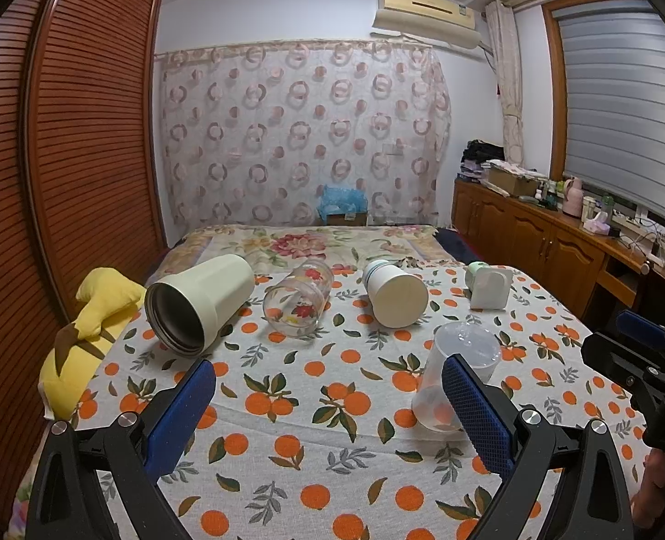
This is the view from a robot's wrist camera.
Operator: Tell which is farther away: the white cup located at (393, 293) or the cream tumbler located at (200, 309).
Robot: It's the white cup.
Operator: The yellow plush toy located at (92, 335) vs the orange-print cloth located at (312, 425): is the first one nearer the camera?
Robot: No
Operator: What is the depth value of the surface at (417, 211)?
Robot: Roughly 2.25 m.
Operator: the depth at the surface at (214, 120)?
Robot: 1.82 m or so.
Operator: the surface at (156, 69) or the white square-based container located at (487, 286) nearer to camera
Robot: That's the white square-based container located at (487, 286).
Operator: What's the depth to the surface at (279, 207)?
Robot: Its depth is about 2.18 m.
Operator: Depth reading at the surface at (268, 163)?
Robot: 2.02 m or so.
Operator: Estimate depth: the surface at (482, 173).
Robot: The camera is 1.90 m from the surface at (482, 173).
